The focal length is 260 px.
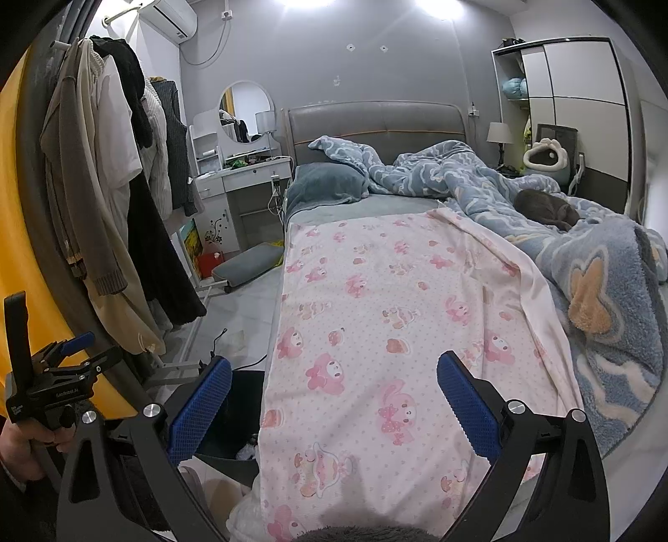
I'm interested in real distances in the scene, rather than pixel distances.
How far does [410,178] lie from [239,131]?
1.416 m

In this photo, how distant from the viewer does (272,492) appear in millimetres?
178

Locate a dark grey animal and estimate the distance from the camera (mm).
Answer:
(547, 209), 635 mm

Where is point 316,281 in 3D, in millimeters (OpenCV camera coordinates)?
(-36, 1, 522)

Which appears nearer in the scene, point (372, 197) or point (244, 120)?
point (372, 197)

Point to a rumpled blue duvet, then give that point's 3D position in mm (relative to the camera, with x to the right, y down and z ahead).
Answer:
(459, 175), at (435, -365, 760)

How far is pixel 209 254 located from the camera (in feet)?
5.405

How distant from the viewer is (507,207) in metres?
0.590

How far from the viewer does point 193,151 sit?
5.174 ft

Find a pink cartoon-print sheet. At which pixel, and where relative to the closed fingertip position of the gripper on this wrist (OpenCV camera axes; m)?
[388, 317], offset (0.083, 0.020, 0.256)

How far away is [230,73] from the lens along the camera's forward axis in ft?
4.631

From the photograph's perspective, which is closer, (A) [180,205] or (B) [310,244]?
(B) [310,244]

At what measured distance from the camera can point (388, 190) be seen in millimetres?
1164

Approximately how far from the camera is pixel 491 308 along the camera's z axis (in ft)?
1.167

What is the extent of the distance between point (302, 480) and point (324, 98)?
2167 mm

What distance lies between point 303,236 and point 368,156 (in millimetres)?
872

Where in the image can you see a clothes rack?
(105,200)

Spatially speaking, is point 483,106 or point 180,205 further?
point 483,106

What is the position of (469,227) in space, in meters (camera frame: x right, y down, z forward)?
(0.310, -0.123, 0.522)

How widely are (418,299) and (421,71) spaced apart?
225.8 cm

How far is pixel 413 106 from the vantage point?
1.646 meters
